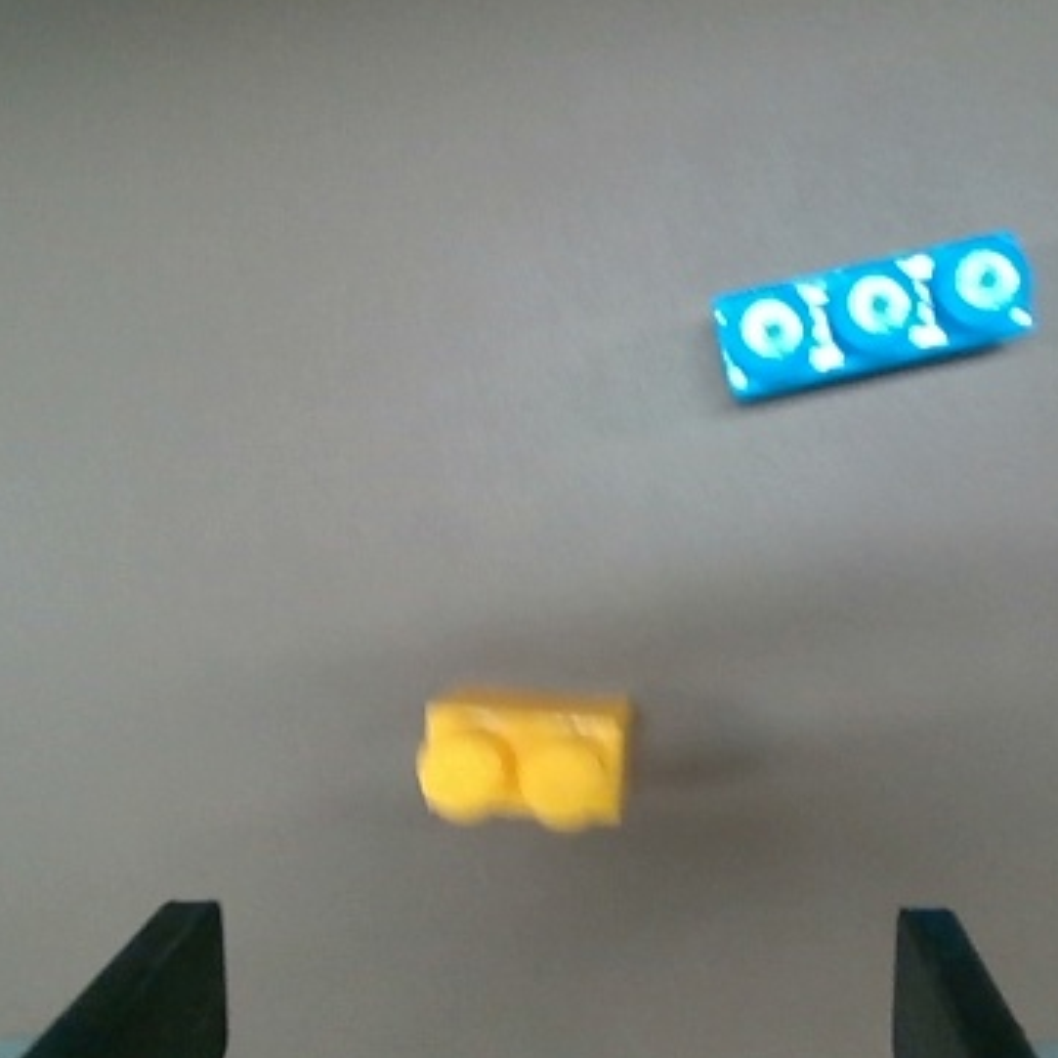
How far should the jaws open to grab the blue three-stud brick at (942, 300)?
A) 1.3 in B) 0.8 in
A
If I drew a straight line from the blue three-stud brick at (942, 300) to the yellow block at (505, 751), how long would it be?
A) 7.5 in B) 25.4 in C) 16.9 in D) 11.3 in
A
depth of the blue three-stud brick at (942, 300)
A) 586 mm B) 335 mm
B
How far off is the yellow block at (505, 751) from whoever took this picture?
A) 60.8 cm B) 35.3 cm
B
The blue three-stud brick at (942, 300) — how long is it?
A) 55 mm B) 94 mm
B
